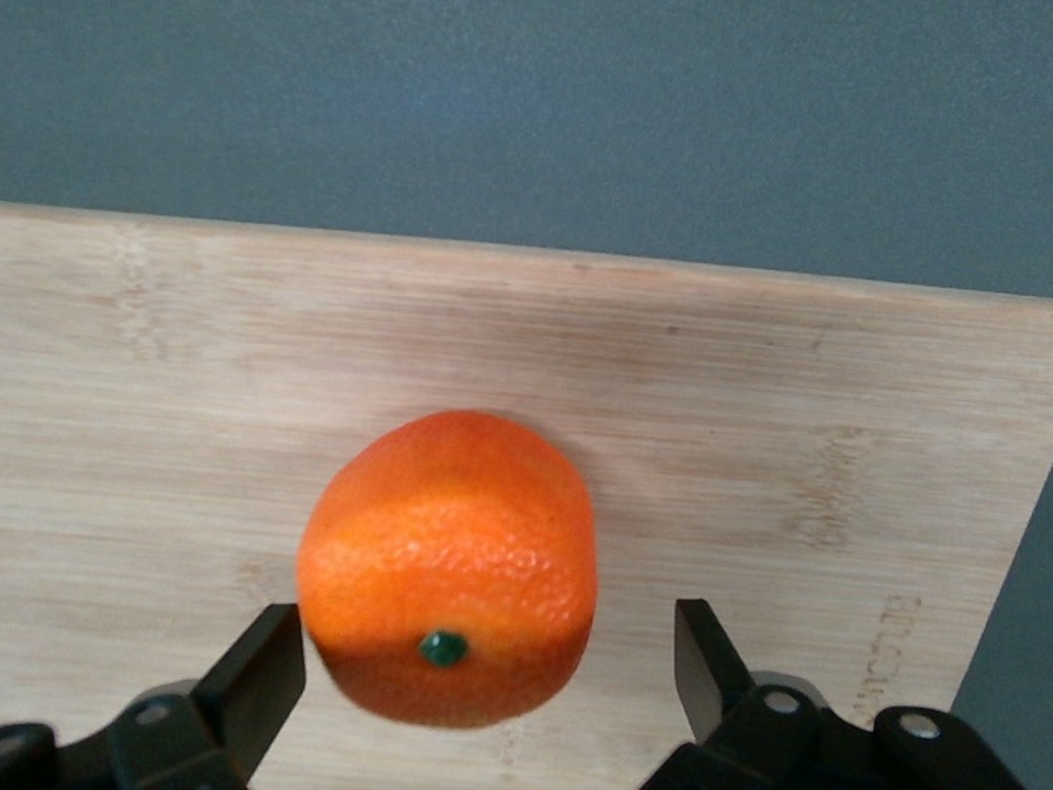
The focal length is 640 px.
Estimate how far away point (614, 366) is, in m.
0.16
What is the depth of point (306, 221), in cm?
16.3
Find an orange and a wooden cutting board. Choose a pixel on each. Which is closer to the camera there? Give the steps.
Orange: at (448, 552), depth ≈ 12.1 cm
Wooden cutting board: at (813, 453), depth ≈ 16.6 cm
Comparison: 12.1 < 16.6
Closer to the camera: orange
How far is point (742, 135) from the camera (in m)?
0.15
